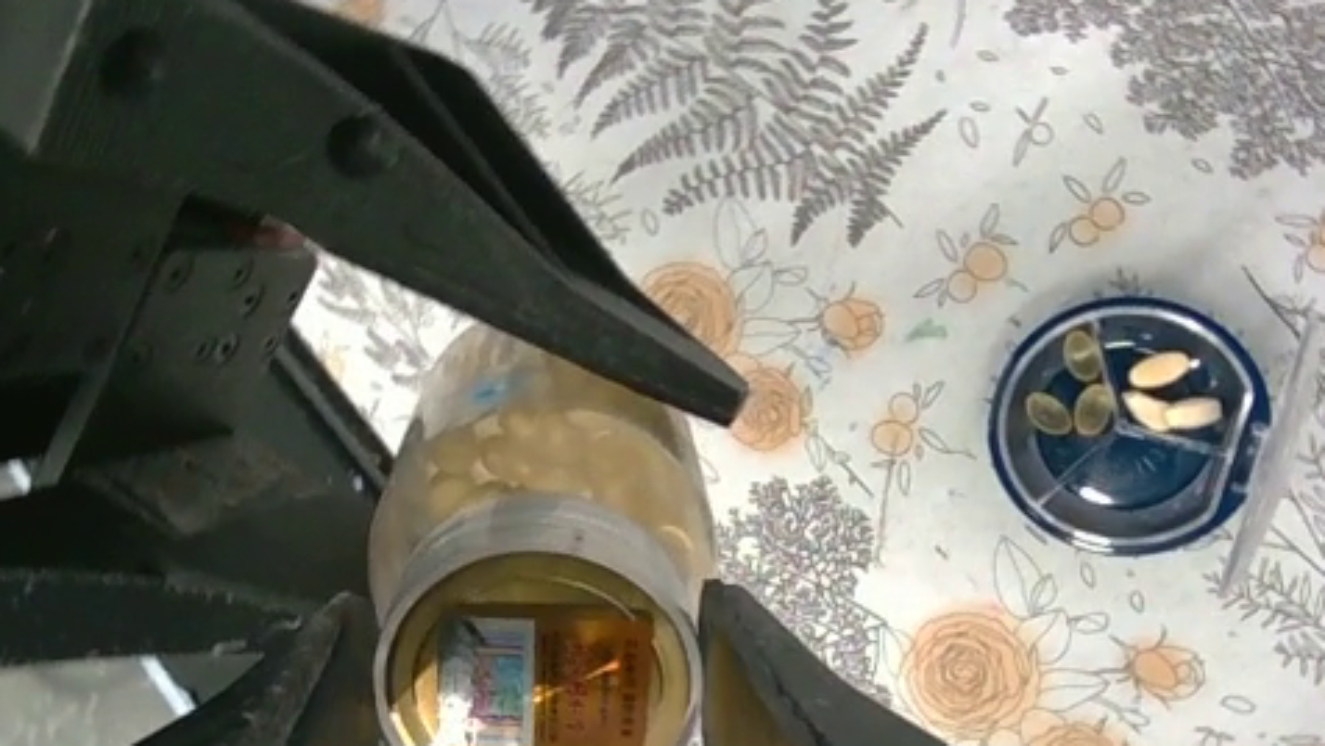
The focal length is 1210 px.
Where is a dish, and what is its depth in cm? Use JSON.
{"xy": [1022, 443], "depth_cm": 36.0}
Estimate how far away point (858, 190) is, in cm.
38.7
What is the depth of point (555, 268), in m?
0.173
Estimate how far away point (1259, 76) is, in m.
0.344
